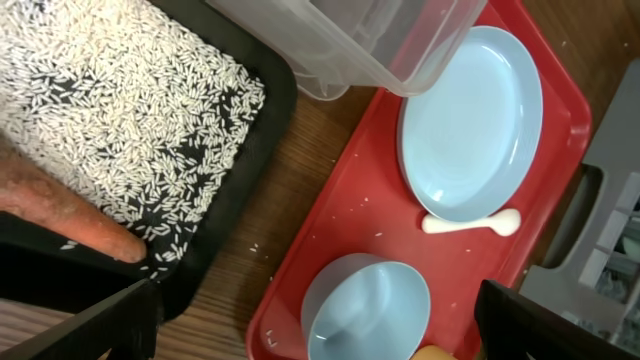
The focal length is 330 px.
Order the red tray @ <340, 220> and the black tray @ <270, 130> by distance to the camera: which is closest? -> the black tray
Depth of point <231, 300> from the viewer (inches)? -> approximately 10.2 inches
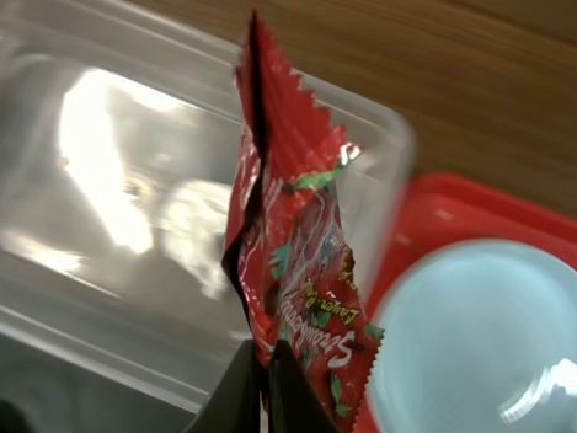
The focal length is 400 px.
Depth of point <76, 246> from the viewer (inches)? -> approximately 11.8 inches
